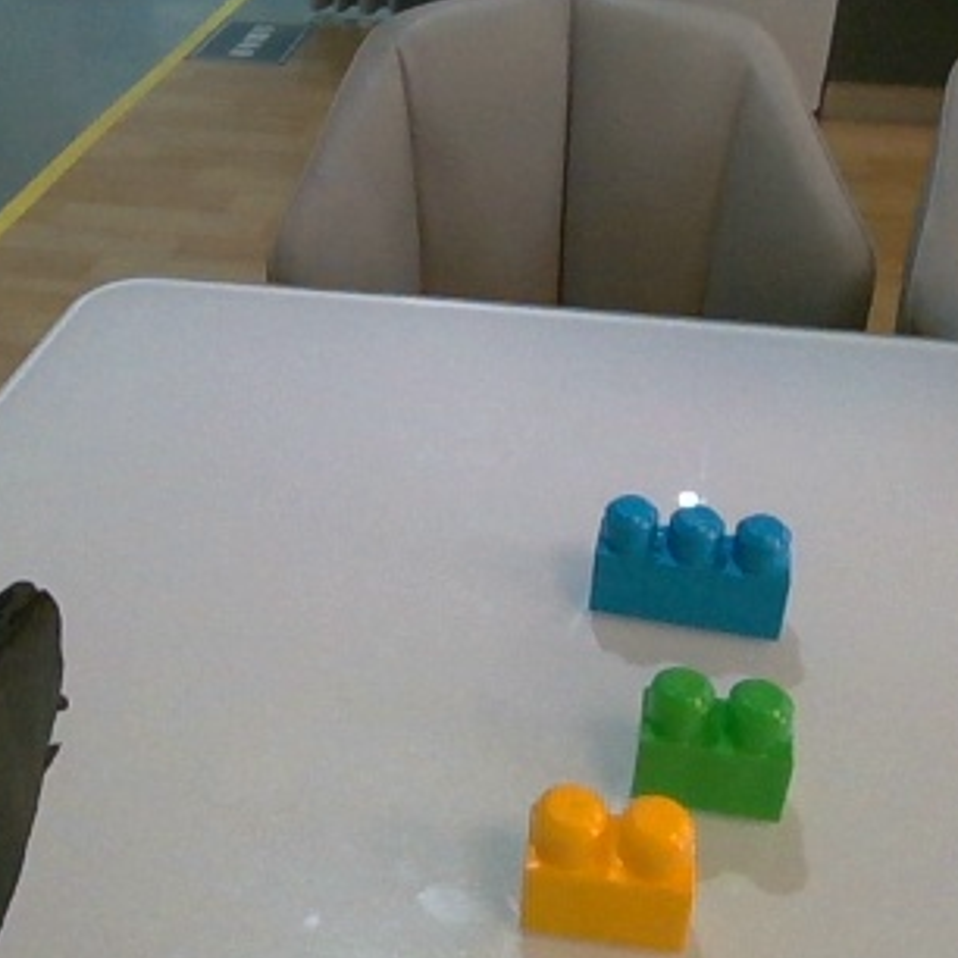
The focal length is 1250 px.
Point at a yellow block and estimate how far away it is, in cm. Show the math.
Position in the image: (608, 868)
Edges: (528, 855), (695, 879)
Size in the image = sqrt((695 - 528)^2 + (879 - 855)^2) = 169 px
Actual size: about 6.1 cm
Distance = focal length * actual size / size in the image = 1250 * 6.1 / 169 = 45.1 cm
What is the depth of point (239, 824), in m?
0.522
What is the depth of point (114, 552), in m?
0.677
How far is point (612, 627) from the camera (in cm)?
62.9
